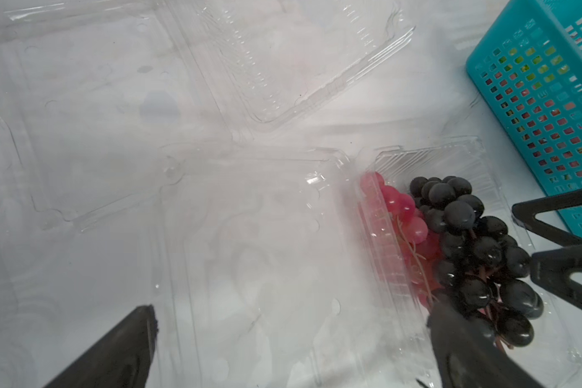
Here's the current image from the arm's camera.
1. is the gripper right of the container located at (548, 358)
Return a boolean.
false
2. whats the distance gripper tips -> the teal basket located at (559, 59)
approximately 33.7 centimeters
3. Would the gripper still be short of the container located at (548, 358) after advancing 18 centimeters in the direction it points? Return a boolean.
false
